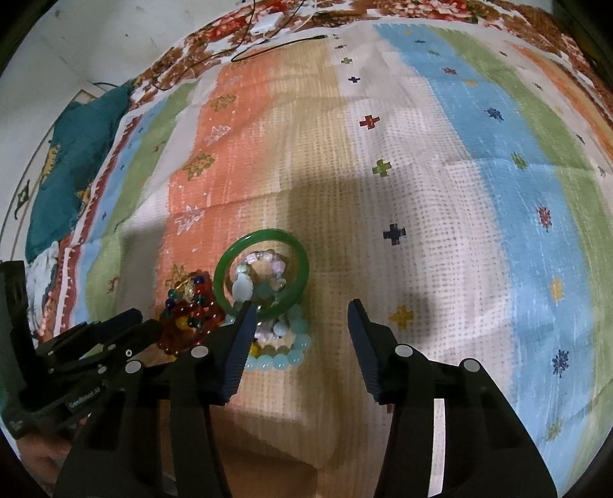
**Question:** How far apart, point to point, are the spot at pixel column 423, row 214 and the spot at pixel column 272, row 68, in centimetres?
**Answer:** Around 33.2 cm

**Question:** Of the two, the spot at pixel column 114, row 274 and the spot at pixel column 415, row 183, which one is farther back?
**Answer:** The spot at pixel column 114, row 274

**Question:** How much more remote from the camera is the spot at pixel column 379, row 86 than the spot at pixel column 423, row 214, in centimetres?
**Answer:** Around 6.2 cm

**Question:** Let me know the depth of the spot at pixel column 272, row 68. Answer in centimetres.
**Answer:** Around 29.3 cm

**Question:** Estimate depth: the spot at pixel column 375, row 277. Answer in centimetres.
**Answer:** Around 15.0 cm

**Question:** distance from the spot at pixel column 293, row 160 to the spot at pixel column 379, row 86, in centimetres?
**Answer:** Around 14.3 cm

